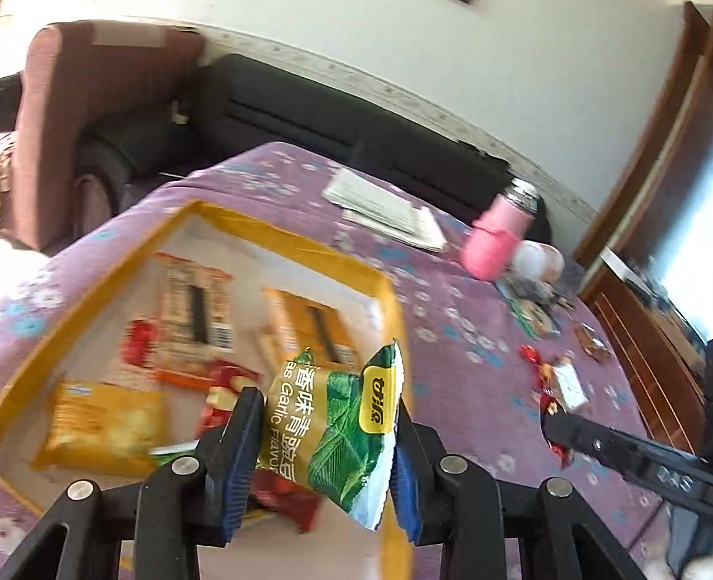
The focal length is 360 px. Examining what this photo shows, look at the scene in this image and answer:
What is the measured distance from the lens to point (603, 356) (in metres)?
0.590

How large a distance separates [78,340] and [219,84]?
1588mm

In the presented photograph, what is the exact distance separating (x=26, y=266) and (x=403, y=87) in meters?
1.853

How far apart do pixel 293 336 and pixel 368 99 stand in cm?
167.4

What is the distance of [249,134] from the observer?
142.4cm

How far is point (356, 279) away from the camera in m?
0.382

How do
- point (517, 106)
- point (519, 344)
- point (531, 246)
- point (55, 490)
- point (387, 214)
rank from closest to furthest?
point (55, 490) → point (519, 344) → point (387, 214) → point (531, 246) → point (517, 106)

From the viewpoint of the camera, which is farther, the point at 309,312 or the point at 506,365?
the point at 506,365

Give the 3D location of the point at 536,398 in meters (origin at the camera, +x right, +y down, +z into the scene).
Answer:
(0.234, 0.135, 0.411)

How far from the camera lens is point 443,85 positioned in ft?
5.097

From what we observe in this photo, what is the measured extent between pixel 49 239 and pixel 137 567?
5.166ft

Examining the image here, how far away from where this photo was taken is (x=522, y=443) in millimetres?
332

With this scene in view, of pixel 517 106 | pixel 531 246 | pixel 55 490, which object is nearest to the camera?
pixel 55 490

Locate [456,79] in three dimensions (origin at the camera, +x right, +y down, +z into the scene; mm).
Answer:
(515, -1027, 1528)

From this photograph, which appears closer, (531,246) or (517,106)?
(531,246)

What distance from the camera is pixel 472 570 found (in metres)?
0.044

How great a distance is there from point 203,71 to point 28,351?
1.686m

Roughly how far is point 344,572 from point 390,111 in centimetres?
181.6

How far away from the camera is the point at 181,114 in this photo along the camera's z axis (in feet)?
4.398

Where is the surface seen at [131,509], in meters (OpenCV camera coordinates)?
(-0.045, 0.046, 0.054)

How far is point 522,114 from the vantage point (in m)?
1.574

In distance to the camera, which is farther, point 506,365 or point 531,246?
point 531,246

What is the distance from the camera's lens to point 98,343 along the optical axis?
0.196 meters
